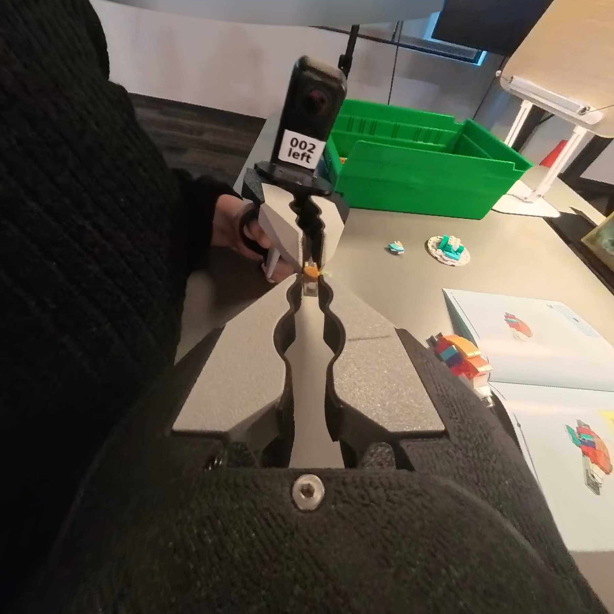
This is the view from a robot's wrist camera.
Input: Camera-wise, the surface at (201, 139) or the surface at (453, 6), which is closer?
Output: surface at (453, 6)
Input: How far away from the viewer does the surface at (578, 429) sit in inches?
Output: 9.3
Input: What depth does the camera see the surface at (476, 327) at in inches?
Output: 11.8
